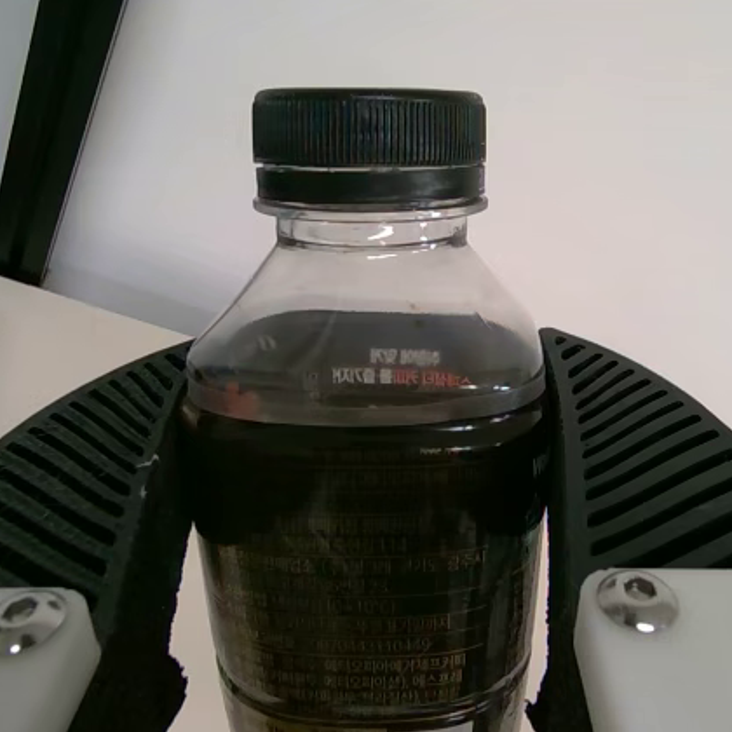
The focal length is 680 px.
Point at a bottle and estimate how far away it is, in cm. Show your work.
Position in the image: (370, 589)
Endpoints: (187, 434), (548, 434)
Apparent size = 548 - 187 = 361 px
True size ≈ 5.5 cm
Distance from the camera = focal length · true size / apparent size = 680 · 5.5 / 361 = 10.4 cm
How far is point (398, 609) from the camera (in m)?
0.10
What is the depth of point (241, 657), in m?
0.11
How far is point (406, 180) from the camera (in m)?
0.10
